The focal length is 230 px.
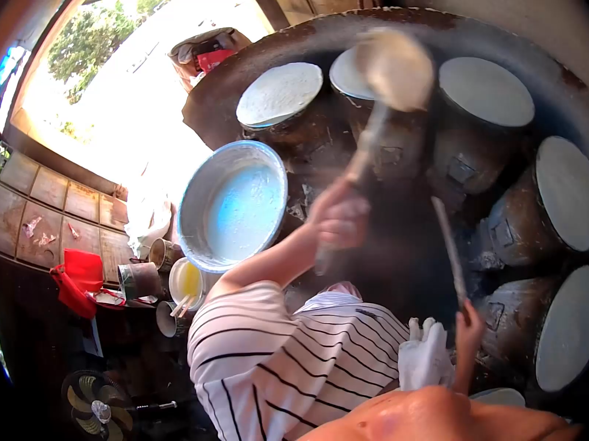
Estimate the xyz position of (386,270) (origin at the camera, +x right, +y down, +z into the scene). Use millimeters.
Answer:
(497, 276, 1148)

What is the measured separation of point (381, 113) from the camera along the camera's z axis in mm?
235

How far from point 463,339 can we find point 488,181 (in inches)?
29.17

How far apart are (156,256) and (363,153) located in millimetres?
2046

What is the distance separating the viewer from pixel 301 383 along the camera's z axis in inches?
5.48

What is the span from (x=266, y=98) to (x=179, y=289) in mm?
1016

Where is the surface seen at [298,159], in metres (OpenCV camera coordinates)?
(0.015, -0.267, 0.973)

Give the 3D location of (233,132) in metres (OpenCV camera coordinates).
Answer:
(-0.365, -0.514, 1.234)

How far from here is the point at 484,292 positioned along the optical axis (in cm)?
89.6

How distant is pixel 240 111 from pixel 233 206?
41.6 centimetres

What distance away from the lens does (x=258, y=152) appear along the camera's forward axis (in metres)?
0.909

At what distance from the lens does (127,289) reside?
1317 millimetres

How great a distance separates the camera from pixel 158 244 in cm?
169.6

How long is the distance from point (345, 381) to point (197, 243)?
93.0 centimetres

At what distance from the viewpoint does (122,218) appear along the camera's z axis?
6.460 feet

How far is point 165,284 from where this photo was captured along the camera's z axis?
1640mm

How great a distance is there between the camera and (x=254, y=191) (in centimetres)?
96.5
